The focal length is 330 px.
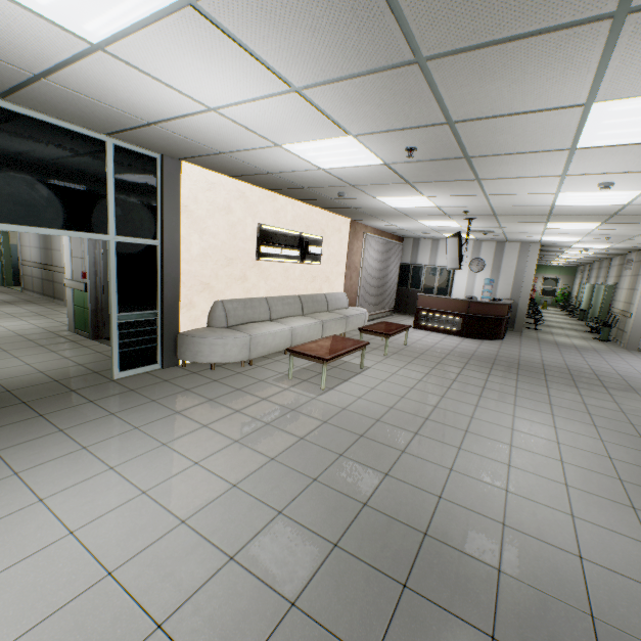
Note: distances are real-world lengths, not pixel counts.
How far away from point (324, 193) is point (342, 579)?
6.13 metres

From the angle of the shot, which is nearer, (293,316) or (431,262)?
(293,316)

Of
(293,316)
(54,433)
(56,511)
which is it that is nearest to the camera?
(56,511)

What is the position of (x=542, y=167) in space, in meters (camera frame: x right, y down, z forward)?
(2.65, -1.83, 3.92)

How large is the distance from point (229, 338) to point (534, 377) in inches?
240

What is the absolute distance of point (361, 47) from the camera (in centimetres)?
207

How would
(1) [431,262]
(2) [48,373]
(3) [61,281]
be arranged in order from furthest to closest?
(1) [431,262], (3) [61,281], (2) [48,373]

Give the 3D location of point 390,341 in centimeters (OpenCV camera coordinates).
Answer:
(187, 58, 881)

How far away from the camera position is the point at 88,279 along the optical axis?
21.1 ft

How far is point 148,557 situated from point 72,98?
4.05 metres

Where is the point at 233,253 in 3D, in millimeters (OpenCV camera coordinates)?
(-1665, -1291, 6284)

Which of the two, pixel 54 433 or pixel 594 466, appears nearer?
pixel 54 433

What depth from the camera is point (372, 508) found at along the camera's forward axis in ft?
8.78

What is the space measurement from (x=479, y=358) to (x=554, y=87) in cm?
654

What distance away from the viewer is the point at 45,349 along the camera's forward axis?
5862 mm

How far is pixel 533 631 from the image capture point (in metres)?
1.84

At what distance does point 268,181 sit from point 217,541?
5.46 m

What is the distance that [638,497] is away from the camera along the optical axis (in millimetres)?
3113

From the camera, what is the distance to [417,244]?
46.0 ft

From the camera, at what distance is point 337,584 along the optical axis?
2.02 m

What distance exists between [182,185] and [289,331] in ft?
10.5

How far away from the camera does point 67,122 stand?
152 inches

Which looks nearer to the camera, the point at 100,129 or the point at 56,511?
the point at 56,511
